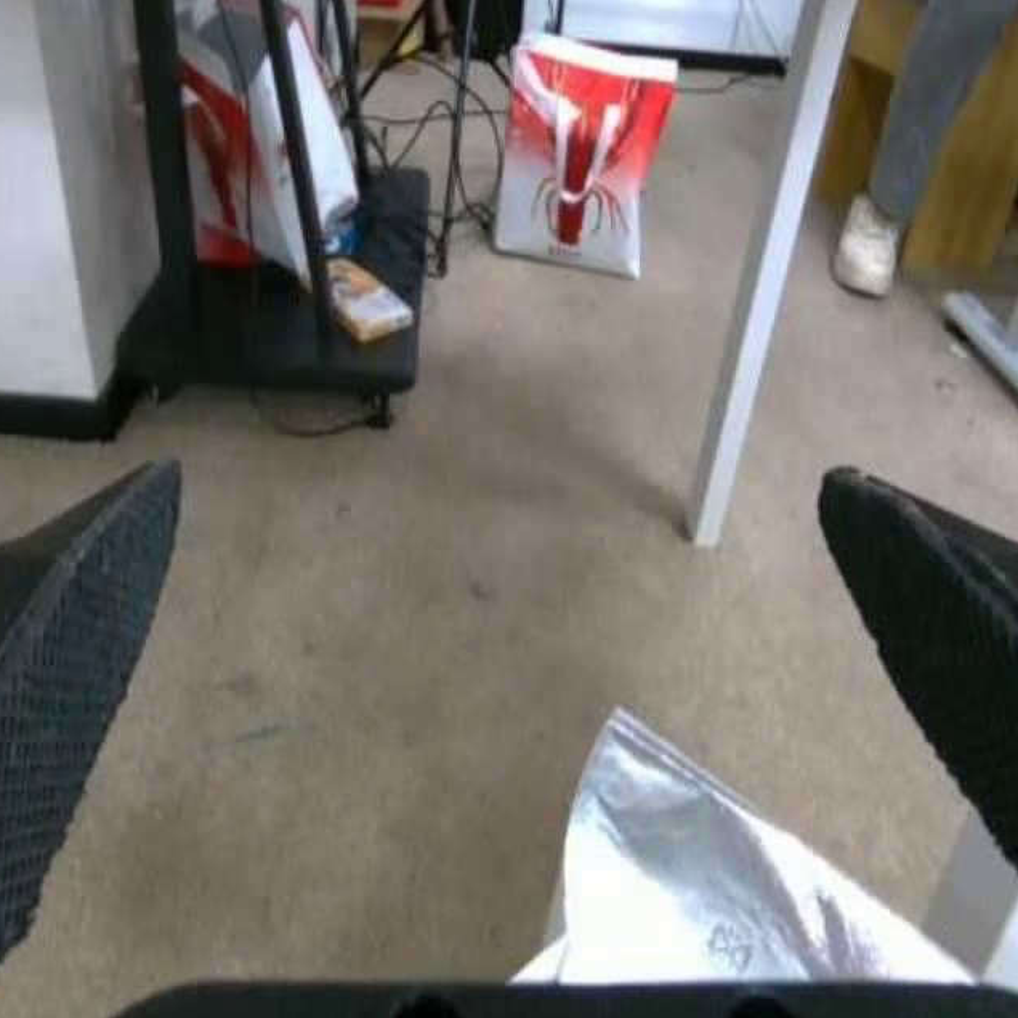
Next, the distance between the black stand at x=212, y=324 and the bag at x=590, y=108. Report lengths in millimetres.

~753 millimetres

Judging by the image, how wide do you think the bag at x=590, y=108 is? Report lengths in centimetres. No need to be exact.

I'd estimate 26 centimetres.

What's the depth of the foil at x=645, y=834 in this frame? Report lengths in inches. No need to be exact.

It's 15 inches away.

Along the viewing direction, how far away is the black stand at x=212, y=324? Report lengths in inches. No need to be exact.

45 inches.

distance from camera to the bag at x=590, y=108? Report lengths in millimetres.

Estimated at 1426 millimetres.

